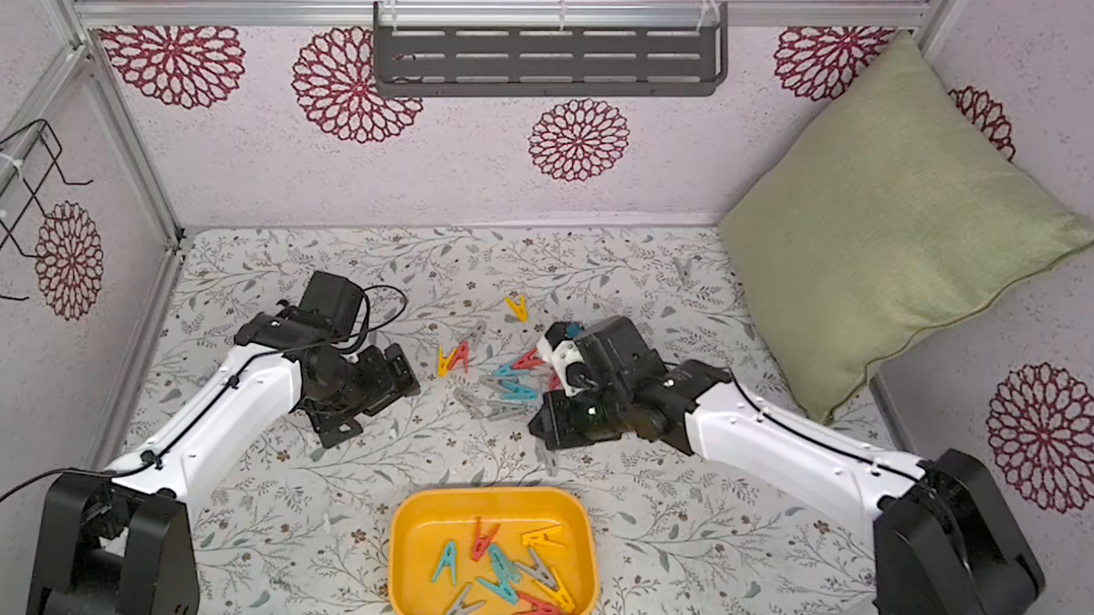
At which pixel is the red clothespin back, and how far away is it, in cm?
(484, 538), 87.3 cm
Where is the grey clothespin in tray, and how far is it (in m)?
(455, 611), 0.815 m
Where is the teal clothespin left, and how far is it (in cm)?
(449, 557), 85.3 cm
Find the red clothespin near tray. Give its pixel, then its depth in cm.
(537, 610), 81.8 cm
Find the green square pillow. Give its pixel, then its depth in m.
(892, 215), 0.873 m
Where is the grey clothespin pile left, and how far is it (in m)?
(478, 403), 1.002 m
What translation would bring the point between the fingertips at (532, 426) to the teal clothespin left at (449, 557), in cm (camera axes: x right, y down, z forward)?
-10.6, 16.1, -1.5
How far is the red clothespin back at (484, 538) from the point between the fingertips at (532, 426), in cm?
15.8
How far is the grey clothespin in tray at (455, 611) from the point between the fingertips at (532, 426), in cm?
23.9
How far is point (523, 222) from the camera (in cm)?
126.5
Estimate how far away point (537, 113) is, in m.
1.112
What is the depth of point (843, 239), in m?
0.932
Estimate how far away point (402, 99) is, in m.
1.086
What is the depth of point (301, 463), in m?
0.953
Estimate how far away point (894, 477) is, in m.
0.477
